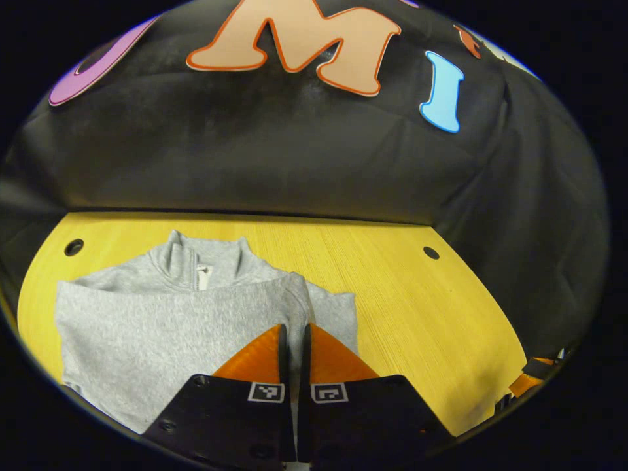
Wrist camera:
[request] From this vantage point, how far off is the surface at (384, 372)?
[reply] approximately 8.5 inches
[request] Is the surface at (413, 279) set back farther from the camera than the surface at (390, 205)? Write 1 for yes and 0 for no.
[reply] 0
[request] Need depth of the surface at (407, 345) from the camera.
[reply] approximately 10.2 inches
